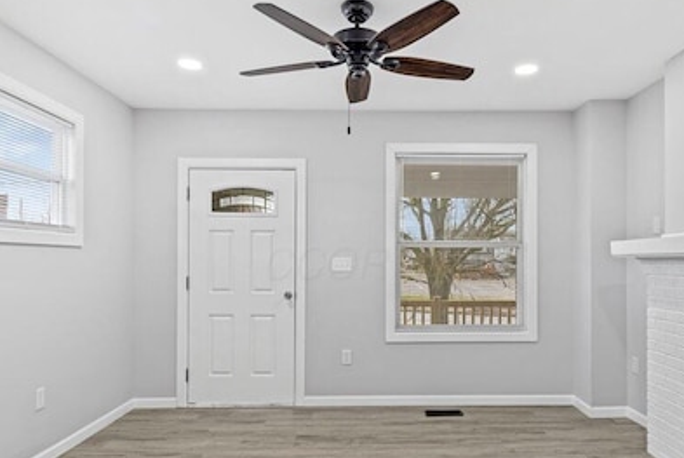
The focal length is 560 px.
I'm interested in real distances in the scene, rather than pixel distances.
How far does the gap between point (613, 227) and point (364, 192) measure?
204 centimetres

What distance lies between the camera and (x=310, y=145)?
15.9ft

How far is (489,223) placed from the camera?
4.85m

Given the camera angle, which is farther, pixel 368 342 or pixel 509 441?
pixel 368 342

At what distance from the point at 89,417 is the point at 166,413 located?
677 mm

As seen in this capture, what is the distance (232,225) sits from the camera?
4.84 metres

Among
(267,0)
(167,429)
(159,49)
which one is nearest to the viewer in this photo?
(267,0)

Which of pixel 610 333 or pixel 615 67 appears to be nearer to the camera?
pixel 615 67

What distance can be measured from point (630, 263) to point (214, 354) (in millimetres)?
3456

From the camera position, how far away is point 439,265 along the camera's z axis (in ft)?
16.0

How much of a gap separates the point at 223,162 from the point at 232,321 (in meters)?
1.34

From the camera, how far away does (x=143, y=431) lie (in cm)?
412

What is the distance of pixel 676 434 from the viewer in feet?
10.1

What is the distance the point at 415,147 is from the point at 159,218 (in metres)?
2.24

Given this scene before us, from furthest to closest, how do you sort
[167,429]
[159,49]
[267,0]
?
[167,429], [159,49], [267,0]

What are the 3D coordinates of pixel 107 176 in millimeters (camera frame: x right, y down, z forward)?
(-1763, -383, 4387)

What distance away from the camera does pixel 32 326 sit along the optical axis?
132 inches

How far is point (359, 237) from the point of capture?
4.79m

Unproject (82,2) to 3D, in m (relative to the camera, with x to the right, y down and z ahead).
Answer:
(-1.27, -1.11, 2.92)

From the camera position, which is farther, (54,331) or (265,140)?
(265,140)

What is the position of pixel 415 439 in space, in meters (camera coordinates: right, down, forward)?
(0.51, 1.46, 3.77)

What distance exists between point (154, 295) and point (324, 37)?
10.1 feet

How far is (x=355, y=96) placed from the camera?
303 centimetres
